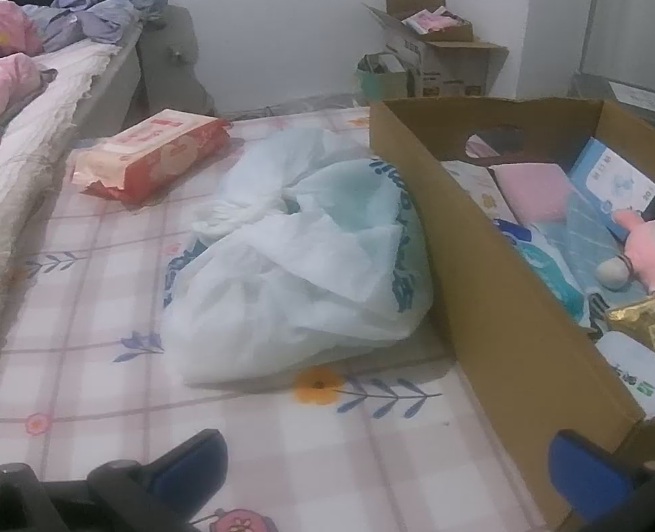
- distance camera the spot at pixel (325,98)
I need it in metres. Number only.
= 2.122
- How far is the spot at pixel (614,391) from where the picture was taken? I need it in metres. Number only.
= 0.184
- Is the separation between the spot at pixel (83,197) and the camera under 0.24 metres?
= No.
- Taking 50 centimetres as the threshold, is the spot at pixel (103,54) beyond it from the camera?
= Yes.
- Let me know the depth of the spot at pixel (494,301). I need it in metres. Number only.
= 0.280
